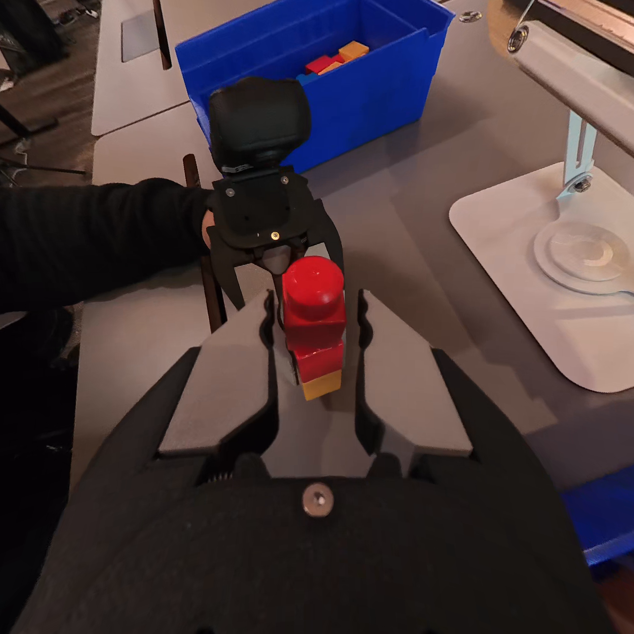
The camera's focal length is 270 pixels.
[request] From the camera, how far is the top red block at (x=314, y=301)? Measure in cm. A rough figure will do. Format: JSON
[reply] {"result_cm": 12}
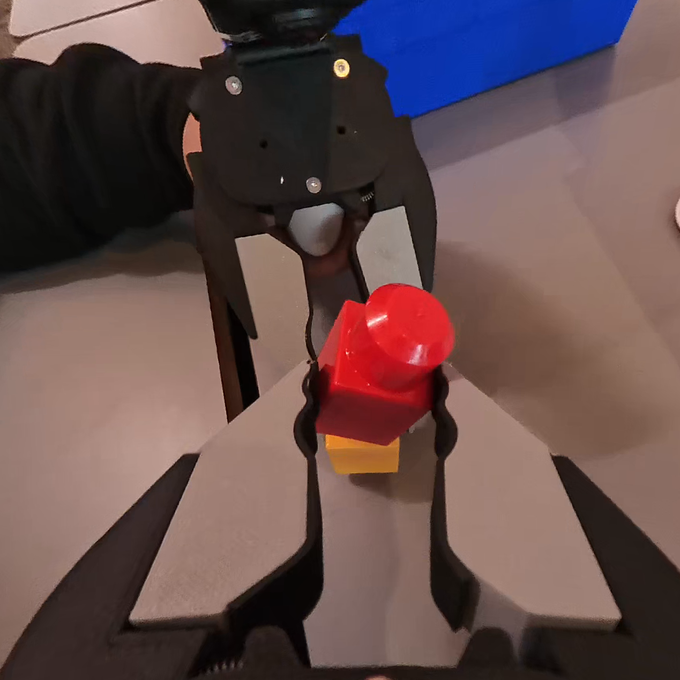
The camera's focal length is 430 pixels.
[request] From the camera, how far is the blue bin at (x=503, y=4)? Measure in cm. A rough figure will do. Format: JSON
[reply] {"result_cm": 30}
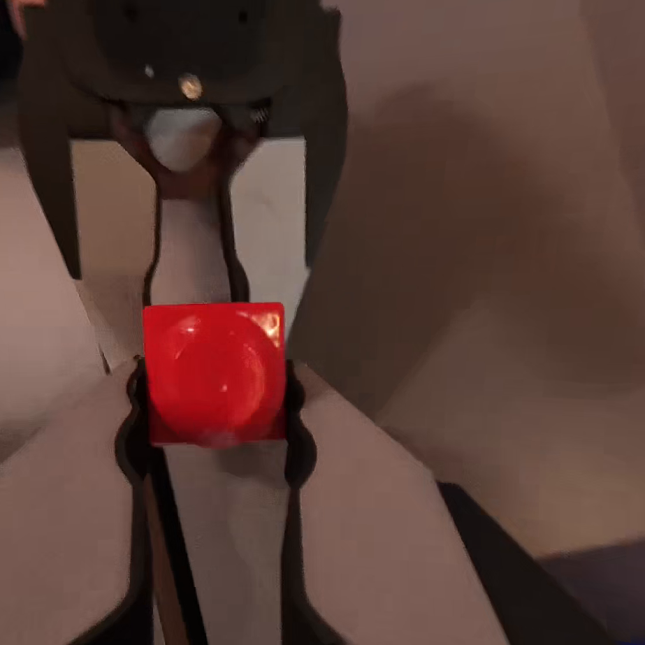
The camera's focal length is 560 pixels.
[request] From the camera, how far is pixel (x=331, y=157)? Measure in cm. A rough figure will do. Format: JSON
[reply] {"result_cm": 19}
